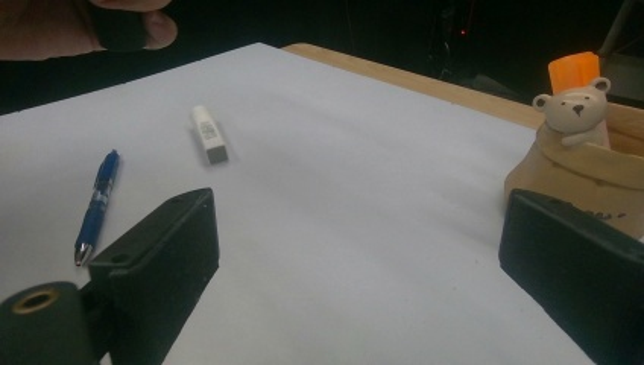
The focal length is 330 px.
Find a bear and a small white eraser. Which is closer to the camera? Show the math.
Bear: pixel (573, 110), depth ~ 17.7 cm
Small white eraser: pixel (211, 139), depth ~ 31.7 cm
Depths: 17.7 < 31.7
Closer: bear
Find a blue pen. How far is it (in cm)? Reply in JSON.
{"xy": [94, 215], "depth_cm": 25.6}
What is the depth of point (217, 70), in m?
0.520
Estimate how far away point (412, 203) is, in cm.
26.5
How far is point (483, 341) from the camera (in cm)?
17.7
